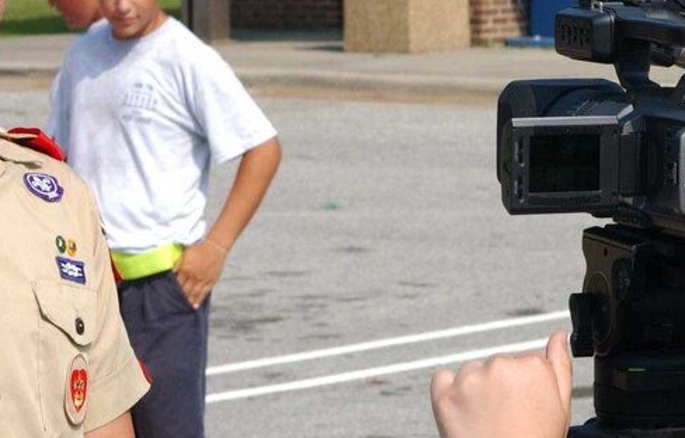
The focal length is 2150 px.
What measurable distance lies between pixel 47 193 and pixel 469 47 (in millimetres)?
19546

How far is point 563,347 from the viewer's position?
7.49ft

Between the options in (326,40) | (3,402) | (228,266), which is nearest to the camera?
(3,402)

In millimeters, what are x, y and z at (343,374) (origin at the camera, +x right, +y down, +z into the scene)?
(3, 636, 8807)

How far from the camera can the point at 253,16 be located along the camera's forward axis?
83.8ft

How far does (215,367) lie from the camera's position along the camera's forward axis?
9.03 meters

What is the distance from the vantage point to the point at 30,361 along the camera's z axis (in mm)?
2745

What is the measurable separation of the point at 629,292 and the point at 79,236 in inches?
29.2

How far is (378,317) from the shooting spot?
989 centimetres

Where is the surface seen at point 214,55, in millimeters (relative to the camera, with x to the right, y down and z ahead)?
(-365, -465, 6110)

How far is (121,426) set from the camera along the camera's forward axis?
294cm

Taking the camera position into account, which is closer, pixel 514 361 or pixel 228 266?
pixel 514 361

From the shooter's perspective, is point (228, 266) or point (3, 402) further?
point (228, 266)

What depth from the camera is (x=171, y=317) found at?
590 cm

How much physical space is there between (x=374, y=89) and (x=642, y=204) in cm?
1668

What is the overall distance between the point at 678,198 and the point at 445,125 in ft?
46.5

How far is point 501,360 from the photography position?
7.16ft

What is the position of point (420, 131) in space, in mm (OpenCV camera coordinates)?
(601, -677, 16554)

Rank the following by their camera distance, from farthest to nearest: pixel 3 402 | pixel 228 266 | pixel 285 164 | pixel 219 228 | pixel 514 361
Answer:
pixel 285 164, pixel 228 266, pixel 219 228, pixel 3 402, pixel 514 361

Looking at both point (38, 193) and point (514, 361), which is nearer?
point (514, 361)

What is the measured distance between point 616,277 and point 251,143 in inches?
129

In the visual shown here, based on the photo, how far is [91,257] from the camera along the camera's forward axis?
2907 millimetres

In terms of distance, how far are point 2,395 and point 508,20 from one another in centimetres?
2006
